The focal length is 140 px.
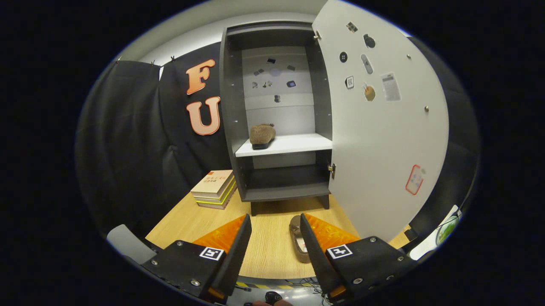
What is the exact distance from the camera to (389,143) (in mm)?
174

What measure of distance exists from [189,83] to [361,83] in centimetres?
103.9

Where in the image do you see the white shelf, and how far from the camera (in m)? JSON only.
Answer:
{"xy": [294, 144], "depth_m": 0.474}

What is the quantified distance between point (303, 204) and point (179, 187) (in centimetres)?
91.2

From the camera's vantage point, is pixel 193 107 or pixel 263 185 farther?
pixel 193 107

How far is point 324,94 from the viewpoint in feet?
1.510

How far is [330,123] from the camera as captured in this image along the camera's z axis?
465 millimetres

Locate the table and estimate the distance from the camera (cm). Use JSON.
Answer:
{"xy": [268, 254], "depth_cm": 33.3}

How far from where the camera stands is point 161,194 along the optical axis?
72.8 cm

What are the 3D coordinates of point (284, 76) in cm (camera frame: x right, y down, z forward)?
(4.1, -47.3, 58.1)

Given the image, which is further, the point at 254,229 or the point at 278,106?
the point at 278,106

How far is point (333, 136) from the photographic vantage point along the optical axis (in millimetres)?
398

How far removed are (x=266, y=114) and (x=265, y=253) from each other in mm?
663

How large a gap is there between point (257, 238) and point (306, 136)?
0.500 metres

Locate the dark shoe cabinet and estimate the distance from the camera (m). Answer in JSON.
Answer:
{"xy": [231, 106], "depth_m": 0.426}

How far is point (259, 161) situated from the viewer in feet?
2.352

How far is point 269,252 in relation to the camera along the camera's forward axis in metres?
0.343

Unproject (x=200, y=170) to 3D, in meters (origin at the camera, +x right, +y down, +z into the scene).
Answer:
(-0.580, 0.106, 0.965)

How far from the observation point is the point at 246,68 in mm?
556

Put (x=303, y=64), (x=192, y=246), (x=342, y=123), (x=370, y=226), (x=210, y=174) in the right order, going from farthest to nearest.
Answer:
(x=210, y=174) → (x=303, y=64) → (x=342, y=123) → (x=370, y=226) → (x=192, y=246)
